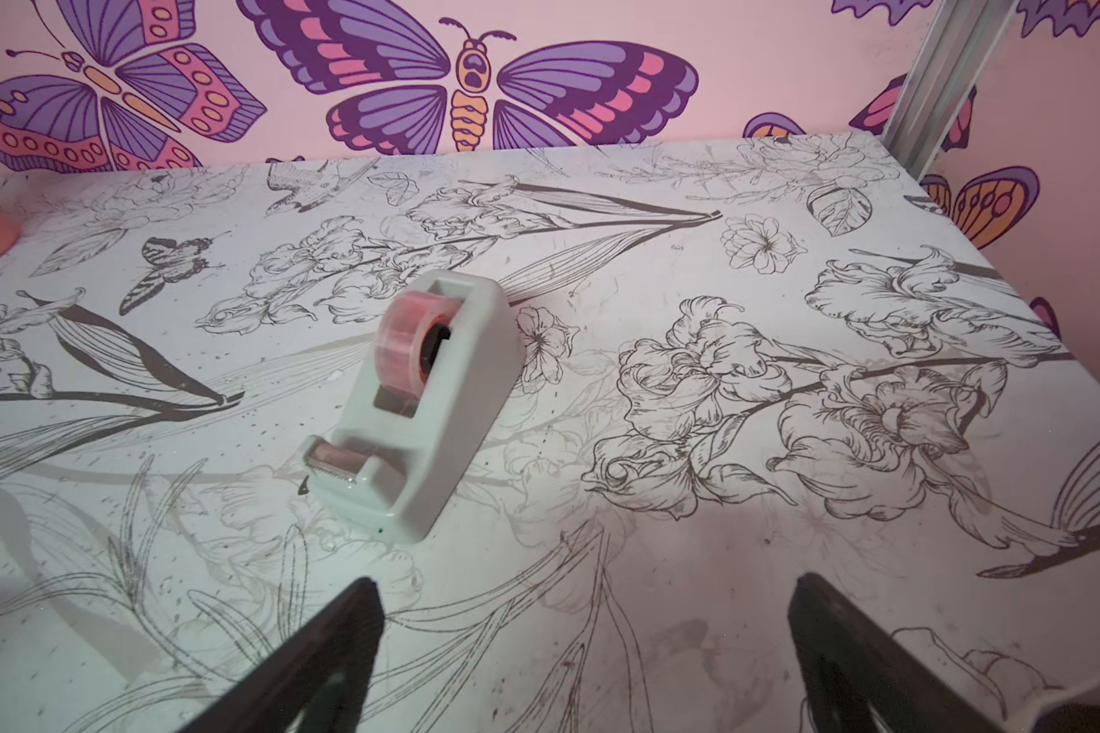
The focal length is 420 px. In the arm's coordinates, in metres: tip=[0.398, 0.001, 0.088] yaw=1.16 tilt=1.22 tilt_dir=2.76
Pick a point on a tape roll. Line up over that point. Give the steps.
Tape roll: at (418, 316)
Where the gripper would land: (599, 670)
Error right in the picture ≈ -0.072 m
Error up in the picture ≈ 0.106 m
Picture right, in the arm's axes = (cos(yaw), sin(yaw)) = (cos(1.16), sin(1.16)) = (0.399, 0.917)
Picture up, in the arm's axes = (-sin(yaw), cos(yaw)) = (-0.917, 0.399)
Move = error right × picture right + error up × picture up = -0.072 × (0.399, 0.917) + 0.106 × (-0.917, 0.399) = (-0.126, -0.024) m
New position = tip + move = (0.398, 0.001) + (-0.126, -0.024) = (0.272, -0.023) m
Length of the move = √((-0.126)² + (-0.024)²) = 0.128 m
Lined up before moving (within 0.02 m)? 0.128 ≥ 0.02, so no
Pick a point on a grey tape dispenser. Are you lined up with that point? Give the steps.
Grey tape dispenser: at (369, 465)
Where the gripper would land: (599, 670)
Error right in the picture ≈ -0.084 m
Error up in the picture ≈ 0.052 m
Picture right, in the arm's axes = (cos(yaw), sin(yaw)) = (cos(1.16), sin(1.16)) = (0.399, 0.917)
Picture up, in the arm's axes = (-sin(yaw), cos(yaw)) = (-0.917, 0.399)
Move = error right × picture right + error up × picture up = -0.084 × (0.399, 0.917) + 0.052 × (-0.917, 0.399) = (-0.081, -0.056) m
New position = tip + move = (0.398, 0.001) + (-0.081, -0.056) = (0.317, -0.055) m
Length of the move = √((-0.081)² + (-0.056)²) = 0.098 m
Lined up (within 0.02 m)? 0.098 ≥ 0.02, so no
